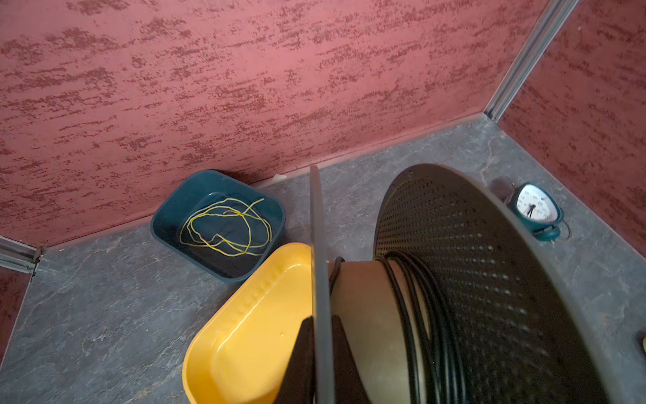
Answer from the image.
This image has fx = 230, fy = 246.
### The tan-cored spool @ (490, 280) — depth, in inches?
3 in

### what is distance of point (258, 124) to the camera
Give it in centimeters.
44 cm

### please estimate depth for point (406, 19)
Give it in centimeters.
38 cm

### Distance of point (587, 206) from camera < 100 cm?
Yes

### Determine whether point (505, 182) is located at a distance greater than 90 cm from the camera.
No

